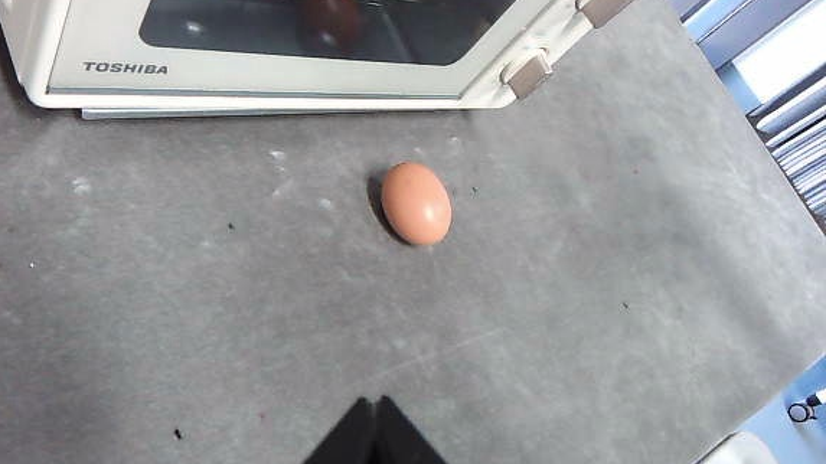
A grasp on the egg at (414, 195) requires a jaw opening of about 4 cm.
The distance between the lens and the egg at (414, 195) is 43 cm.
